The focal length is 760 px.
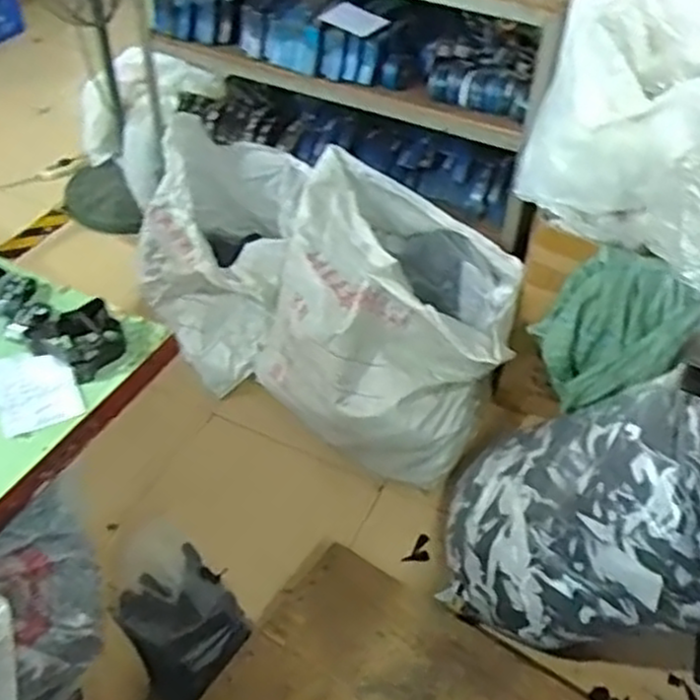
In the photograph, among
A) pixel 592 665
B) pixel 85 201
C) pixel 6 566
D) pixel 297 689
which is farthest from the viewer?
pixel 85 201

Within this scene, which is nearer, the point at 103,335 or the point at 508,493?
the point at 103,335

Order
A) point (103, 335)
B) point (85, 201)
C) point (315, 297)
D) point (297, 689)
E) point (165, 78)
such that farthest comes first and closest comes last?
point (85, 201) → point (165, 78) → point (315, 297) → point (297, 689) → point (103, 335)

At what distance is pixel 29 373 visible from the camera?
107.0 centimetres

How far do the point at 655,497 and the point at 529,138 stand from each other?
2.596 ft

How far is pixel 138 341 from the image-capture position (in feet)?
3.78

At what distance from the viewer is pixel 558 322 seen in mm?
1644

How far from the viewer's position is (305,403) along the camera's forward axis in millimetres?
1813

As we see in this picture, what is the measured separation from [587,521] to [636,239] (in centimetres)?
61.4

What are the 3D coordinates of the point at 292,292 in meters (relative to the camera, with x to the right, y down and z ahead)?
(-0.140, -0.142, 1.872)

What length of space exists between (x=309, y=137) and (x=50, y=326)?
1.16m

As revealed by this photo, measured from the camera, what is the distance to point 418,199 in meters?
1.88

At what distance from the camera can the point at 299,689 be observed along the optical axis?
1.40m

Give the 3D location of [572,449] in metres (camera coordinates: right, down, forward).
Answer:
(0.435, 0.193, 1.476)

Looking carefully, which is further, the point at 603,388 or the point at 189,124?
the point at 189,124

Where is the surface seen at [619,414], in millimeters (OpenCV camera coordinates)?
(506, 121, 1409)

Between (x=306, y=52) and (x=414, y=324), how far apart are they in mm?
711

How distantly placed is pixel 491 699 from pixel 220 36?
1635mm

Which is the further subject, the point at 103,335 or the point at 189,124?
the point at 189,124

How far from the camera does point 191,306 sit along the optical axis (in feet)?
6.53

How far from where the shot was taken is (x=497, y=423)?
2.01 meters

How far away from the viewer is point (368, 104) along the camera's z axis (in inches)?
73.25

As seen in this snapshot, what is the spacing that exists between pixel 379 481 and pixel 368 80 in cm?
96.4
